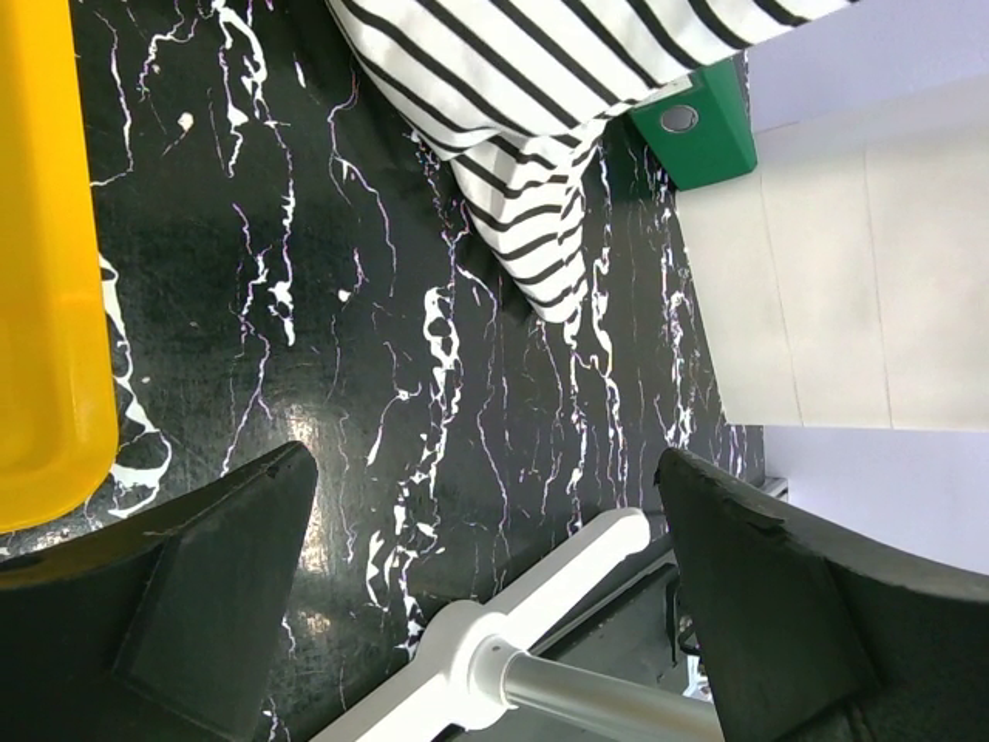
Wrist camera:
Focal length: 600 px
If you want to line up with the yellow tray near (56, 382), is it a left or a right move?
a. left
b. right
-> a.
How far do I need to slide sideways to line up with the striped garment near (510, 85)?
-> right by 0.007 m
How far forward is the yellow tray near (56, 382), measured from the fingertips along where the gripper points?
-> 0.005 m
